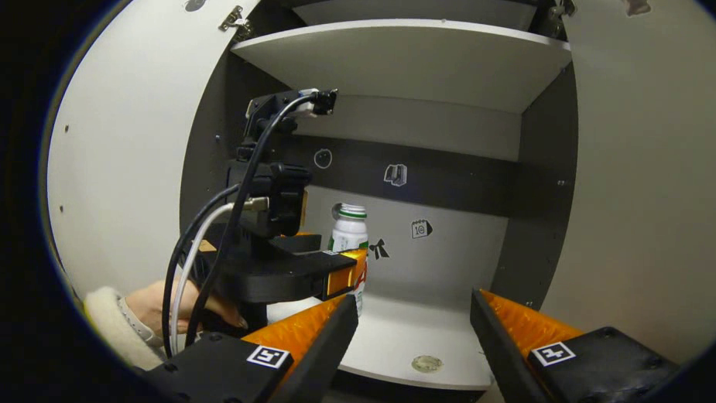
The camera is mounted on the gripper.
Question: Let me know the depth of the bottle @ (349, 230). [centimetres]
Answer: Roughly 31.4 centimeters.

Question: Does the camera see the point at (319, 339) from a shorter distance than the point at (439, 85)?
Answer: Yes.

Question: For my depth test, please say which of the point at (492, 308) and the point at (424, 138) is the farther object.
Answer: The point at (424, 138).

